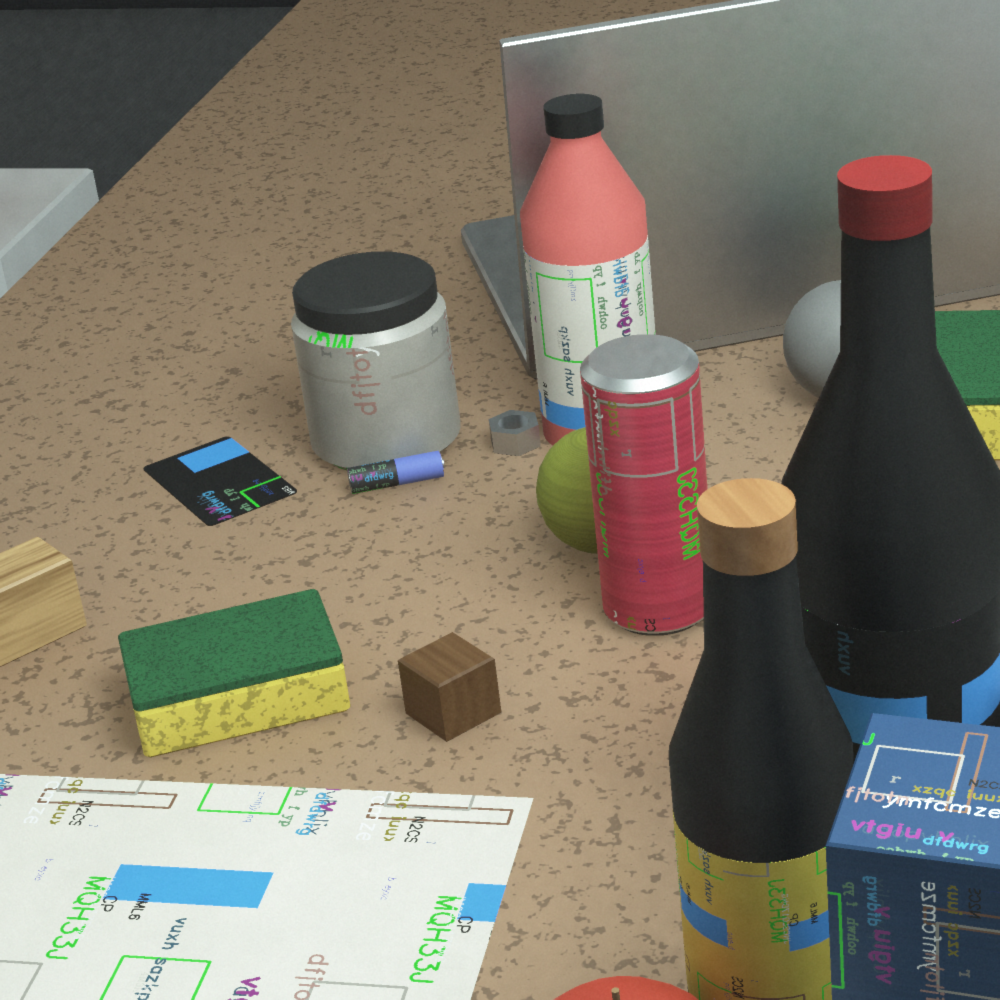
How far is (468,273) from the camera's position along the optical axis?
1.43m

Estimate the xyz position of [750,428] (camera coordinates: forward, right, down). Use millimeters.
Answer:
(1213, 135, -39)

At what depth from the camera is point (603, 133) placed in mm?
1203

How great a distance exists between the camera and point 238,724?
3.301 feet

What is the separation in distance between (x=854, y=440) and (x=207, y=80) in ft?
10.36

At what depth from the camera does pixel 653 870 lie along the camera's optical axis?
0.90 meters

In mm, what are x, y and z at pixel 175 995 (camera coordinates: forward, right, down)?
(865, -125, 191)

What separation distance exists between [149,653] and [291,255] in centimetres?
52.0

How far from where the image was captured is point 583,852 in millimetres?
915

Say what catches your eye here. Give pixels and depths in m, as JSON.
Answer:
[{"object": "nut", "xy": [514, 432], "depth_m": 1.208}, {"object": "bottle", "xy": [581, 257], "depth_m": 1.147}]

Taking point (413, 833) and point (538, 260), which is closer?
point (413, 833)

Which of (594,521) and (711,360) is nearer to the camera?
(594,521)

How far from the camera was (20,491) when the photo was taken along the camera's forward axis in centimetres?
123.8

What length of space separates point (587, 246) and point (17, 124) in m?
2.71

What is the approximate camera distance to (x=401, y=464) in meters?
1.19

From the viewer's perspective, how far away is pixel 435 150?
162.7 cm

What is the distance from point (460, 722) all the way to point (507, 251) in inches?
19.83

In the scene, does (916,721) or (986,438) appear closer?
(916,721)
